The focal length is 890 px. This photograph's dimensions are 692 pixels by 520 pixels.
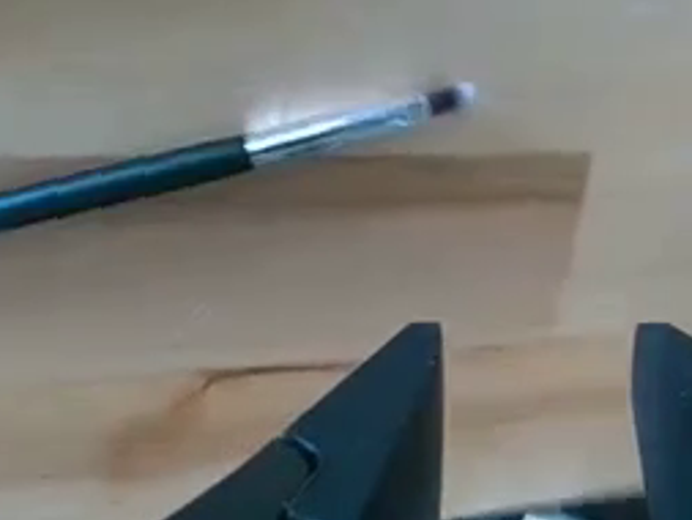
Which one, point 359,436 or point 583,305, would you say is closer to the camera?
point 359,436

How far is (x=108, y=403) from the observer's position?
0.601 ft

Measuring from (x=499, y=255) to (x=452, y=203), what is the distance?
0.017 meters

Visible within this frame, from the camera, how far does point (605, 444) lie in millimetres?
216

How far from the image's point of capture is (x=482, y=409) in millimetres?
202

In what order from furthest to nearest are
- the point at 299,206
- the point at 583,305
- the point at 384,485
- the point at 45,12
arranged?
1. the point at 583,305
2. the point at 299,206
3. the point at 45,12
4. the point at 384,485

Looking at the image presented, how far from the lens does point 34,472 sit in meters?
0.189

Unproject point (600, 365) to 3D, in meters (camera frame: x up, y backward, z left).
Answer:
(-0.024, -0.201, -0.059)

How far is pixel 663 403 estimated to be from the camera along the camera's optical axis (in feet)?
0.296

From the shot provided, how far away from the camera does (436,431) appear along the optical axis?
9.4cm

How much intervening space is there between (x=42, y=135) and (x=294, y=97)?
4.1 cm

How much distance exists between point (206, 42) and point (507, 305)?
82 millimetres

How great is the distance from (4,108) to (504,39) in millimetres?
83

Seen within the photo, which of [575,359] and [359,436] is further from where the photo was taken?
[575,359]

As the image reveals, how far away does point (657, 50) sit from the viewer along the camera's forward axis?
16.0cm

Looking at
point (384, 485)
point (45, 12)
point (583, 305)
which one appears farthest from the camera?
point (583, 305)

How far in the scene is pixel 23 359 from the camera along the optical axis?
0.572ft

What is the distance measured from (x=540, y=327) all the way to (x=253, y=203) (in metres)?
0.069

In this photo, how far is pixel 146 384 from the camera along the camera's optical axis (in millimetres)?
182

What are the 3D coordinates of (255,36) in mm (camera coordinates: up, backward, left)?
(36, -148, 14)

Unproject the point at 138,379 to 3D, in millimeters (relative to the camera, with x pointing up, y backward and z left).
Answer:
(-23, -181, 39)

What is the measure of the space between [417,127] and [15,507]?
0.112 metres

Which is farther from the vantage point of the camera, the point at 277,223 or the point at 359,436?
the point at 277,223
